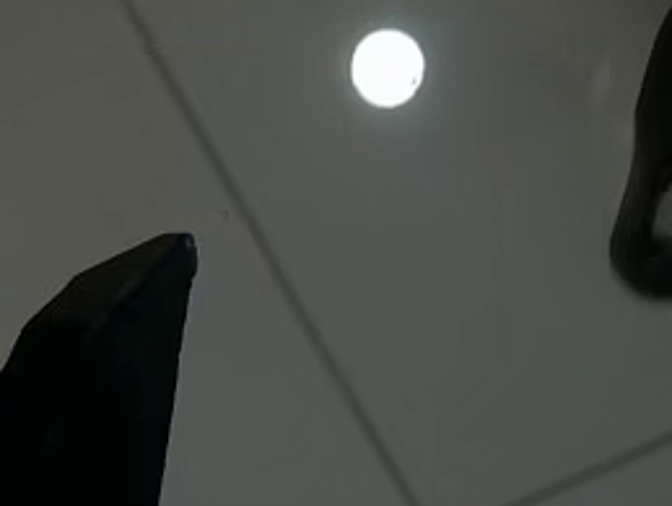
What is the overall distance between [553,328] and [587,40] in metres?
0.17

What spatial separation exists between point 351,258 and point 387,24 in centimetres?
14.2

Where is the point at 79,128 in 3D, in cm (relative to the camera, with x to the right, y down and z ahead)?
(-15.3, -7.6, 64.9)

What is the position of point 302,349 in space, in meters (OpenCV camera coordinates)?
(-0.019, 0.058, 0.663)

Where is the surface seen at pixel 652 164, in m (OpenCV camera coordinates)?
(0.180, -0.050, 0.586)

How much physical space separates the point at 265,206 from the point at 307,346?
3.57 inches

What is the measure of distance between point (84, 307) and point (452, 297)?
0.55 m

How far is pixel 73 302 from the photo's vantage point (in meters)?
0.10

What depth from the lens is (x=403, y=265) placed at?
2.092 feet

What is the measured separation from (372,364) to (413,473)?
76 mm

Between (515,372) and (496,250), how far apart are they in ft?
0.25

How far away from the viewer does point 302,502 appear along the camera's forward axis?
68.9 cm

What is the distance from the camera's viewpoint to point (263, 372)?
67.1cm

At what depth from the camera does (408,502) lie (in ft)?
2.22

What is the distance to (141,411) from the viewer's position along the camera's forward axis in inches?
3.79

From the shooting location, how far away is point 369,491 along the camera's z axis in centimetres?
68.0

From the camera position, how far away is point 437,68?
1.970ft

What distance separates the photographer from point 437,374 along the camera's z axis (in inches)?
25.68
